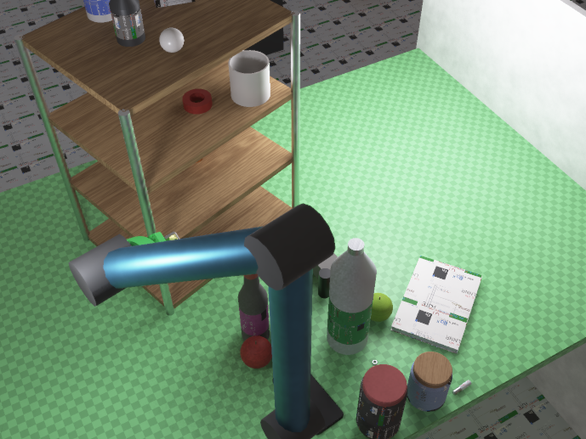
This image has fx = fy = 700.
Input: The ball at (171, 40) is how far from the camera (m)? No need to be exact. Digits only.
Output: 1.2
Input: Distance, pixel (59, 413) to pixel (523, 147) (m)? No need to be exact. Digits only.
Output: 1.3
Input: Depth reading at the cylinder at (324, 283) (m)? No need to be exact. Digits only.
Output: 1.5
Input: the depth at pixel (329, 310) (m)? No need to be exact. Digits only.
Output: 1.4
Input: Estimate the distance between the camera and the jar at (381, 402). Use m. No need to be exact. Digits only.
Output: 1.2
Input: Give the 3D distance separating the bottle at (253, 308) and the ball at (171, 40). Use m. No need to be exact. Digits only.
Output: 0.5
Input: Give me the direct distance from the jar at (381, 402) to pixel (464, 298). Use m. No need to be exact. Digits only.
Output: 0.4
